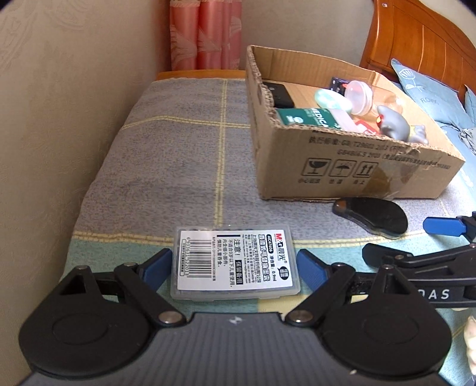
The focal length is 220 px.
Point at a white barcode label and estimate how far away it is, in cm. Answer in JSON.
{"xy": [215, 260], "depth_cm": 14.3}
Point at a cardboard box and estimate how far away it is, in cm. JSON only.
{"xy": [301, 161], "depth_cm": 15.3}
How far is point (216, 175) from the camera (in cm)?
20.7
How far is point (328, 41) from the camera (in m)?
0.913
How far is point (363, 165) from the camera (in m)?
0.157
